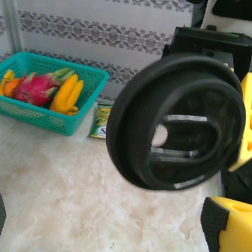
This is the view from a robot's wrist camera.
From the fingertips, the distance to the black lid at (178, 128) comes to 6 centimeters.
